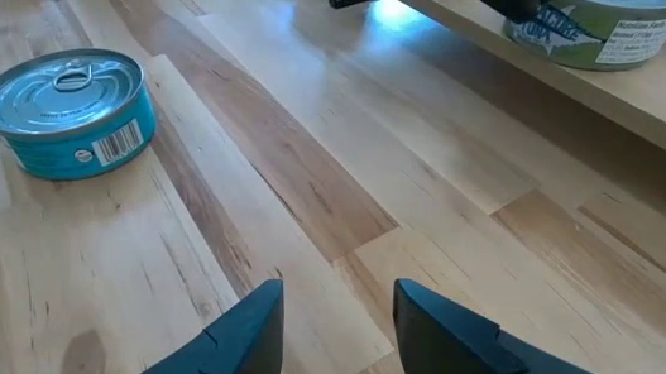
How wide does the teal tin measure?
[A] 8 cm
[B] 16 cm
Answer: [A] 8 cm
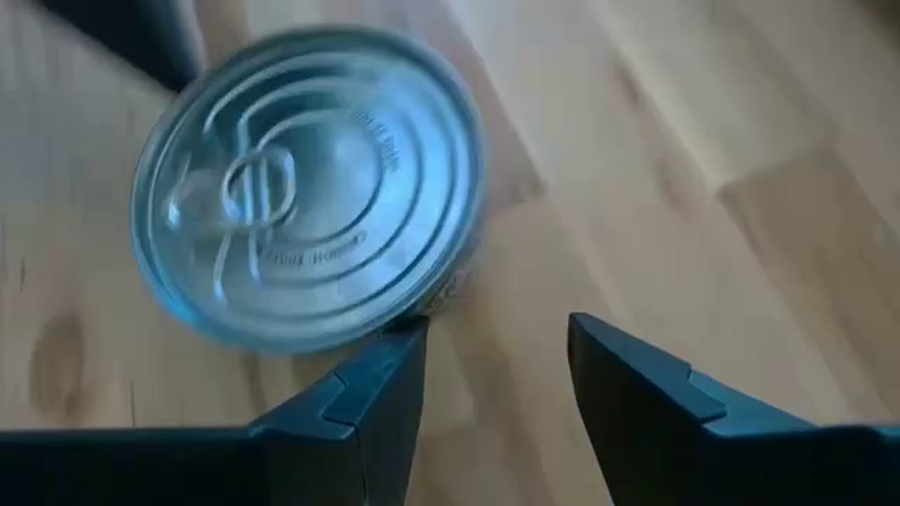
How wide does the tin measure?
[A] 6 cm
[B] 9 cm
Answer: [B] 9 cm
